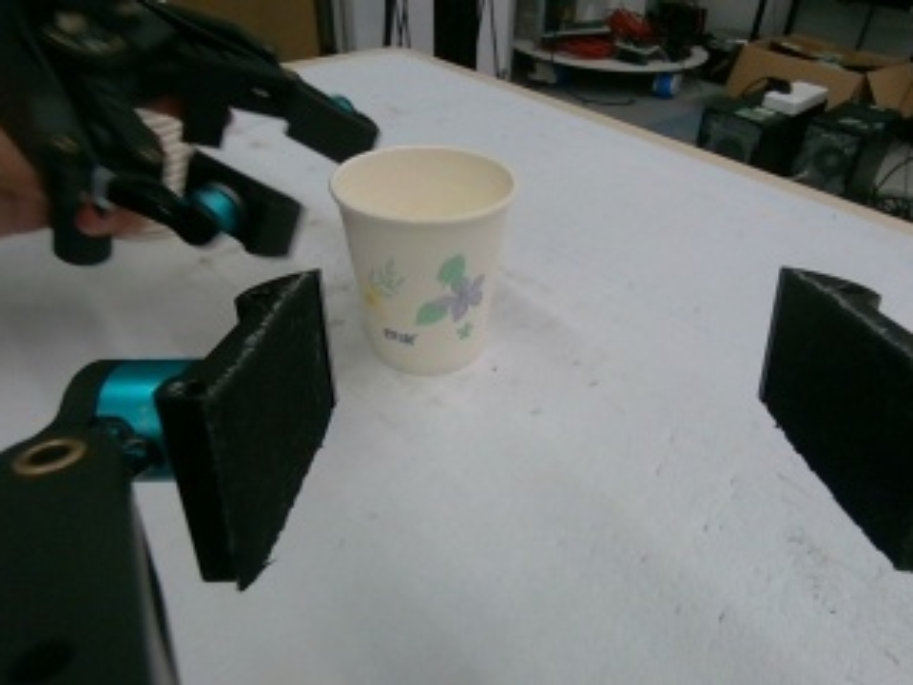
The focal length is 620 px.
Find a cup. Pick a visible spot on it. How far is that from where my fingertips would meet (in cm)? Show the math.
Where the fingertips would meet: pixel (547, 378), depth ≈ 11.2 cm
Cup: pixel (420, 195), depth ≈ 28.1 cm
Forward = object depth - fingertip depth = 28.1 - 11.2 = 16.9 cm
Right of the fingertips ≈ -4.4 cm
Down from the fingertips ≈ -7.3 cm
Total distance = sqrt(forward^2 + right^2 + down^2) = sqrt(16.9^2 + (-4.4)^2 + (-7.3)^2) = 18.9 cm
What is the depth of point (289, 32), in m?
1.902
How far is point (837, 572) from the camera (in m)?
0.207
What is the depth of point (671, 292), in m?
0.340
